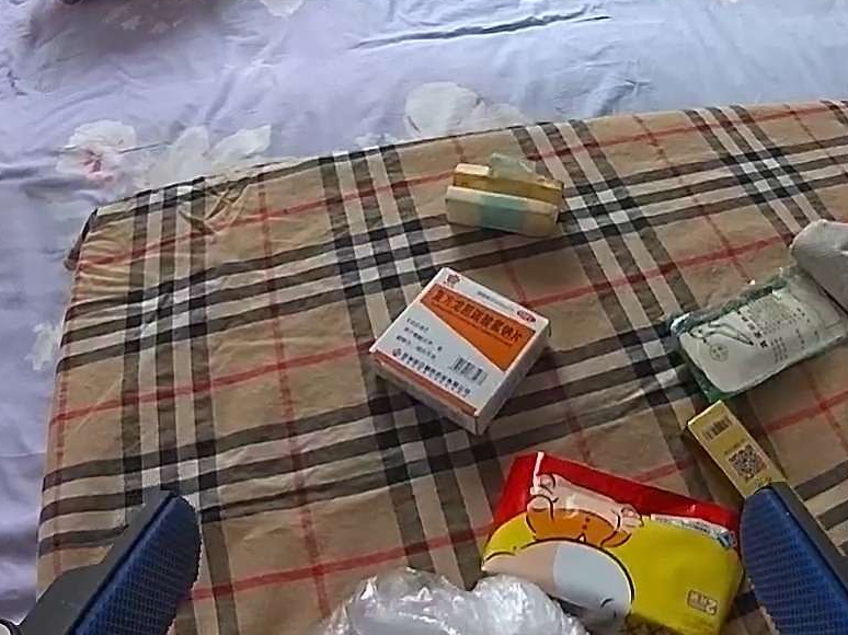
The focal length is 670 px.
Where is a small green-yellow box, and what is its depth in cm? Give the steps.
Location: (503, 200)
Opposite edges: (447, 186), (563, 204)
Size in pixels = √((563 - 447)² + (204 - 186)²) = 117 px
Real size ≈ 5.1 cm
Distance = focal length × real size / size in pixels = 670 × 5.1 / 117 = 29.2 cm
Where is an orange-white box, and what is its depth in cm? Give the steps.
Location: (465, 346)
Opposite edges: (404, 307), (517, 384)
Size in pixels = √((517 - 404)² + (384 - 307)²) = 137 px
Real size ≈ 5.3 cm
Distance = focal length × real size / size in pixels = 670 × 5.3 / 137 = 25.9 cm
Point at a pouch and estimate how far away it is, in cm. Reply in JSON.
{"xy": [760, 335], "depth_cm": 25.1}
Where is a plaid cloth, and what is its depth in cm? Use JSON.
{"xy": [278, 373], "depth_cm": 26.1}
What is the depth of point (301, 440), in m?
0.244
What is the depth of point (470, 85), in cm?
73.3
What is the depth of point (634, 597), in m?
0.190
